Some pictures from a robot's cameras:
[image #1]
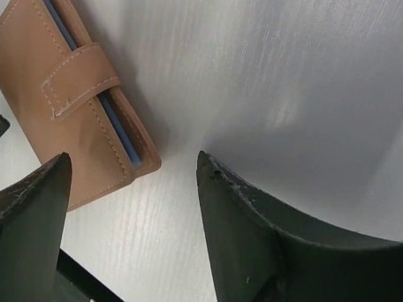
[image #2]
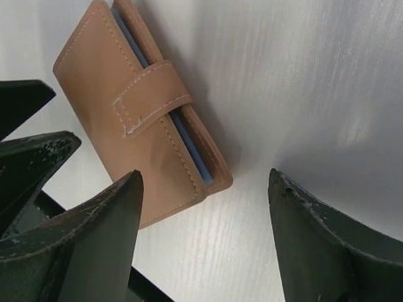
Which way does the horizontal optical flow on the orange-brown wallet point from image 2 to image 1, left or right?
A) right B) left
B
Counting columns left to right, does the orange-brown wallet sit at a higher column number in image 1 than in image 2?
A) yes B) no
B
